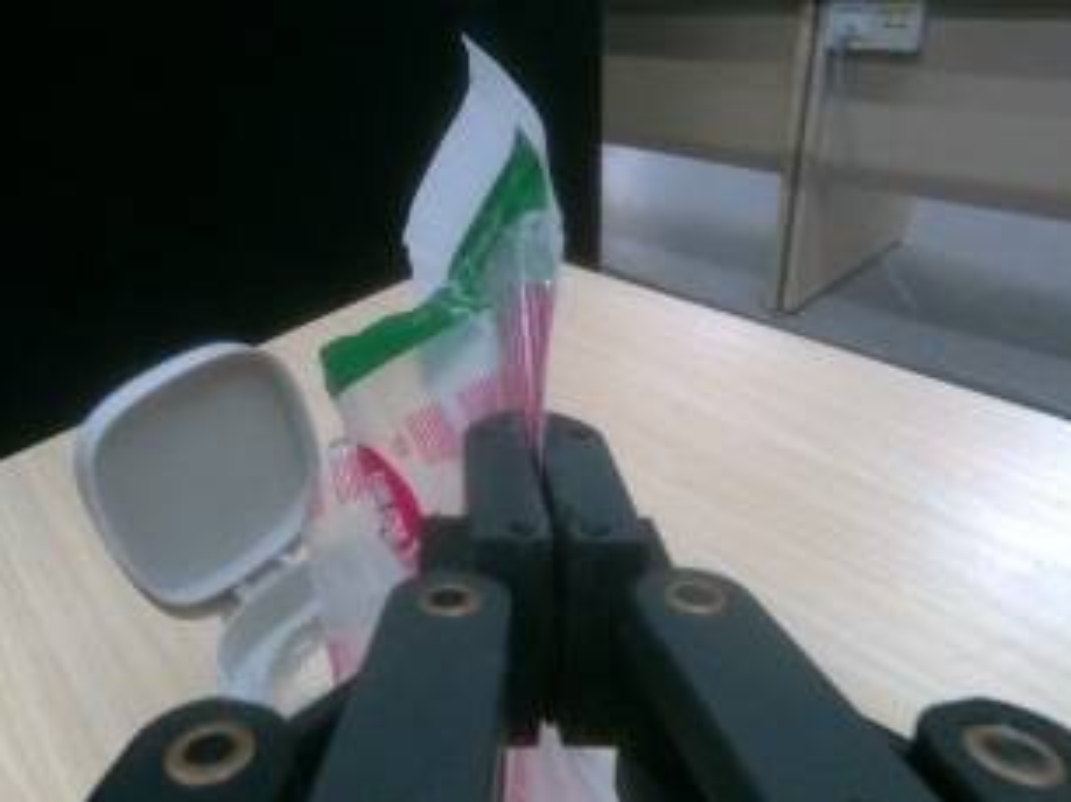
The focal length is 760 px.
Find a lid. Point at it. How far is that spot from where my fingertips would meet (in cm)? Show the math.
Where the fingertips would meet: pixel (513, 464), depth ≈ 11.2 cm
Lid: pixel (194, 450), depth ≈ 23.0 cm
Forward = object depth - fingertip depth = 23.0 - 11.2 = 11.8 cm
Right of the fingertips ≈ -8.7 cm
Down from the fingertips ≈ 0.2 cm
Straight-line distance = √(forward² + right² + down²) = √(11.8² + (-8.7)² + 0.2²) = 14.7 cm
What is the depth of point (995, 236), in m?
2.046
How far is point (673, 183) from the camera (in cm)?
265.7
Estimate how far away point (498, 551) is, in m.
0.079
